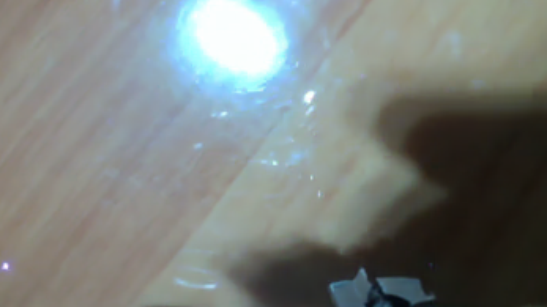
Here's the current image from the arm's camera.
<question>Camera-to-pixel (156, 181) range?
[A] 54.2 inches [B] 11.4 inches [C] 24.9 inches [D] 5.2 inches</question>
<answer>[B] 11.4 inches</answer>
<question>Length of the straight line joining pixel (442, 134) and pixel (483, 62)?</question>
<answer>1.3 inches.</answer>
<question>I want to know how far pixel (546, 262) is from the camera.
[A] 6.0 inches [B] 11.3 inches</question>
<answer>[B] 11.3 inches</answer>
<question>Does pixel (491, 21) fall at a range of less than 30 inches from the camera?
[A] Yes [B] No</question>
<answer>[A] Yes</answer>
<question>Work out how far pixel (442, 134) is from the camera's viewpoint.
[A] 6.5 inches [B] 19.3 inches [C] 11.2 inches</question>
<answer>[C] 11.2 inches</answer>
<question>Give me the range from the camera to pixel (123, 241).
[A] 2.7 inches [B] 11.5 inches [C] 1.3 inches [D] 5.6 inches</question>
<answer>[B] 11.5 inches</answer>
